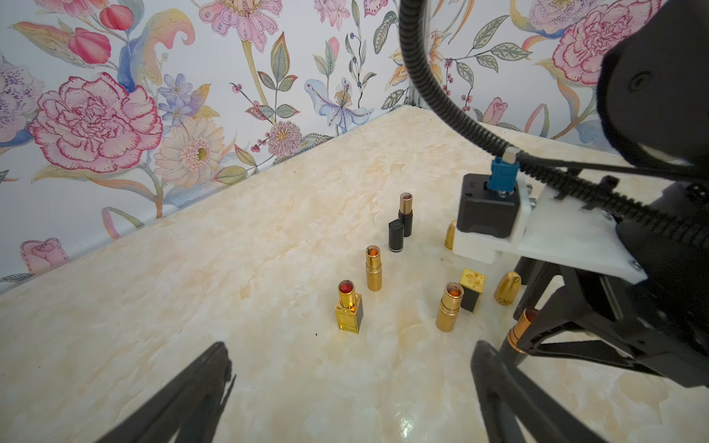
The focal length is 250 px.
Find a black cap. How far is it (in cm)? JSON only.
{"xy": [395, 225], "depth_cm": 33.9}
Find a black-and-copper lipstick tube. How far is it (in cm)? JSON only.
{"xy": [404, 199], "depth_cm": 34.9}
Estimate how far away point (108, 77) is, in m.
0.372
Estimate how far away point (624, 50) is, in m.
0.087
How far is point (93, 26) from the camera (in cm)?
34.4
